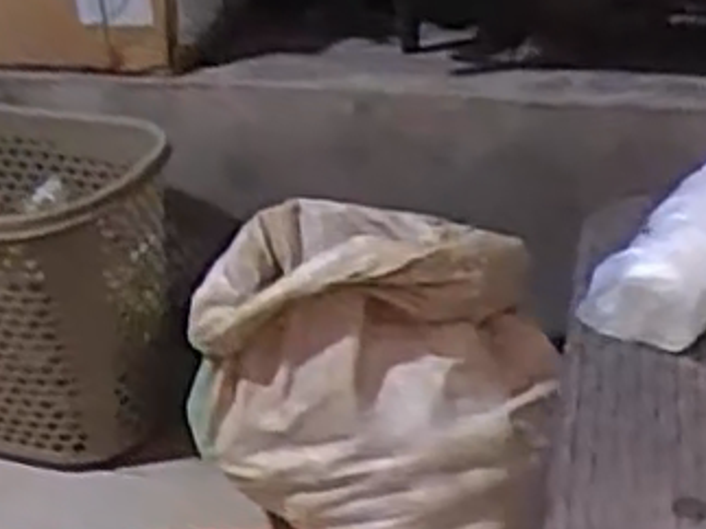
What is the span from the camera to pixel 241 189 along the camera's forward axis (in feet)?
5.679

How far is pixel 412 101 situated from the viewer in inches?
64.33

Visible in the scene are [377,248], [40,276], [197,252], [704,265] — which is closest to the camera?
[704,265]

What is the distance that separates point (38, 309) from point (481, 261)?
1.704 feet

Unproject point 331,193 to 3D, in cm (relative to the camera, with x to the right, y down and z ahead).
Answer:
(-2.8, -9.0, 170.1)

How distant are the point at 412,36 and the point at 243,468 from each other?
0.681 metres

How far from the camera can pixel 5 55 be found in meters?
1.709

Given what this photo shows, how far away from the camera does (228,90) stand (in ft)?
5.377

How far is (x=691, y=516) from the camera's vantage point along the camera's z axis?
0.596 m

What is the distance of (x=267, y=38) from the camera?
1814 mm

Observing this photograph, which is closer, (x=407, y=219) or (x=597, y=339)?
(x=597, y=339)

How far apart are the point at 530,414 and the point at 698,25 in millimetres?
524

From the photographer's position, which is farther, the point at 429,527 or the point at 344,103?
the point at 344,103

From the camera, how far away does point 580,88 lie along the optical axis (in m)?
1.625

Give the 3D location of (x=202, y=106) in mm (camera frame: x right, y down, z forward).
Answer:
(-186, -195, 1656)

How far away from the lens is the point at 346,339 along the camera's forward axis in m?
1.397

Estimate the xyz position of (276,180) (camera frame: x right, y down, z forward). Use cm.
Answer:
(-9.8, -10.7, 171.8)

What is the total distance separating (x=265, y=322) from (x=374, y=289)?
133mm

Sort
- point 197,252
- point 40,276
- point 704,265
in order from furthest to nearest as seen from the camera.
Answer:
1. point 197,252
2. point 40,276
3. point 704,265

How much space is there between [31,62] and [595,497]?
4.157 ft

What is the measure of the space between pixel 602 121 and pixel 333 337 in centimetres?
46.9

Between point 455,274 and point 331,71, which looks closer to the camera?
point 455,274

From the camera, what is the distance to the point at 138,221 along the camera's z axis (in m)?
1.584
